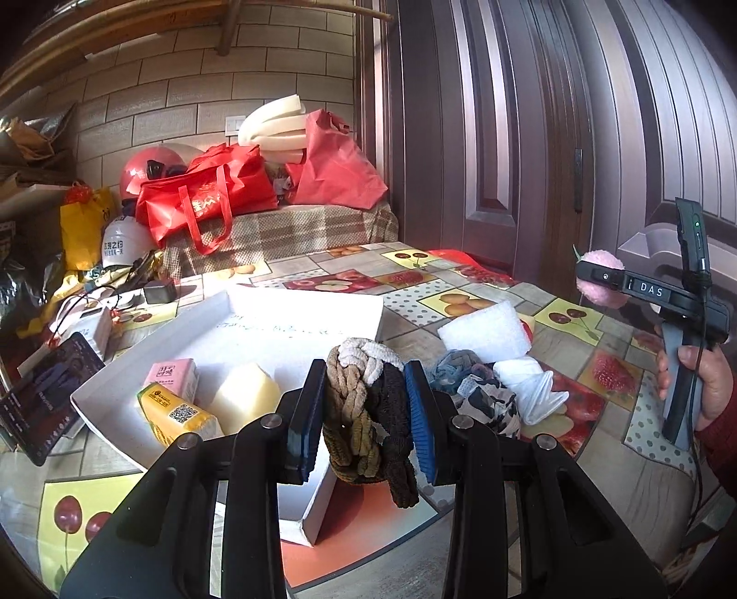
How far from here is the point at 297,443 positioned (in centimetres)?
7.0

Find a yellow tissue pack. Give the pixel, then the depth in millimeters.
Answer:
[178, 415], 138 millimeters

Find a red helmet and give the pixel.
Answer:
(148, 171)

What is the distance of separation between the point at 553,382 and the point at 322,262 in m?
0.542

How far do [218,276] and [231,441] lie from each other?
0.592 meters

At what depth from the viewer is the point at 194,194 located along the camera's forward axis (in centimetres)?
62.4

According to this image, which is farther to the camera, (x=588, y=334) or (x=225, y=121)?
(x=225, y=121)

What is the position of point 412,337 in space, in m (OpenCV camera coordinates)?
(0.060, 0.045, 0.351)

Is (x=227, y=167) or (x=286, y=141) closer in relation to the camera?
(x=227, y=167)

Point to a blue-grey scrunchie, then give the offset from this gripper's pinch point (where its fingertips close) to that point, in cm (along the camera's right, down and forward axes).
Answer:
(449, 367), offset (8.1, 2.7, 12.6)

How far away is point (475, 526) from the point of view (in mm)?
42

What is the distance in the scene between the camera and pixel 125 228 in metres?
0.611

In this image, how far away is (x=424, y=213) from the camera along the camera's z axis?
961 millimetres

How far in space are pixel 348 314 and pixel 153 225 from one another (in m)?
0.630

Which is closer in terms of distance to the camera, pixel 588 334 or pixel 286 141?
pixel 588 334

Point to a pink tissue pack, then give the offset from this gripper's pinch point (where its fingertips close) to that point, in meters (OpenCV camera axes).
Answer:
[173, 376], offset (-0.175, 0.034, 0.081)

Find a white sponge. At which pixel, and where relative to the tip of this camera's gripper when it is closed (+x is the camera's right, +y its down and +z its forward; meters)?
(484, 332), offset (0.112, -0.006, 0.116)

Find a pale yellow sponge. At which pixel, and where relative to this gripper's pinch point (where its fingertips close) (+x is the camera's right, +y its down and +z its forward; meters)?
[247, 392], offset (-0.091, 0.036, 0.069)

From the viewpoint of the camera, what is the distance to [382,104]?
2.811ft

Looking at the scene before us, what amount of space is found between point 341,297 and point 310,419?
0.979 ft

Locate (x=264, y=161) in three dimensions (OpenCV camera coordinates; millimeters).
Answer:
(-310, -432, 763)

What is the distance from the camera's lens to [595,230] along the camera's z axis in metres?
0.447

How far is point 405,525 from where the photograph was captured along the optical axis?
131 millimetres
